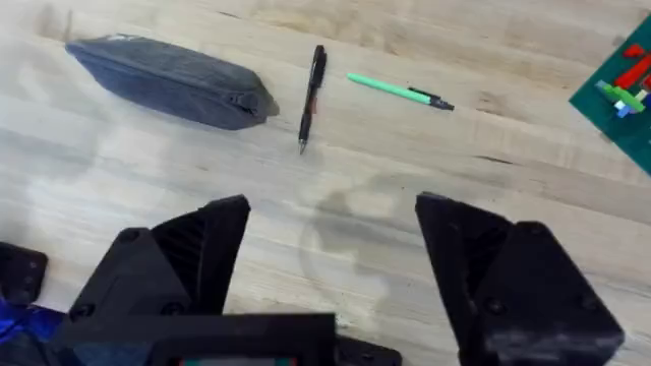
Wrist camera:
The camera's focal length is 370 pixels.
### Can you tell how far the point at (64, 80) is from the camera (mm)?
510 mm

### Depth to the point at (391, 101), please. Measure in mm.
494 mm

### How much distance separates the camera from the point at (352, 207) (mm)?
495 mm

